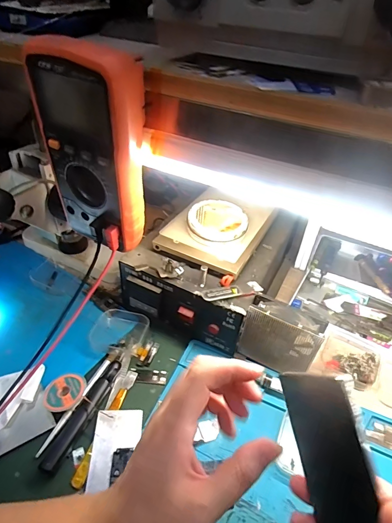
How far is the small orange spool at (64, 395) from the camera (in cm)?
36.0
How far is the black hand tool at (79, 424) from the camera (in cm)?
34.9
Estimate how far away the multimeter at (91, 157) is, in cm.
29.6
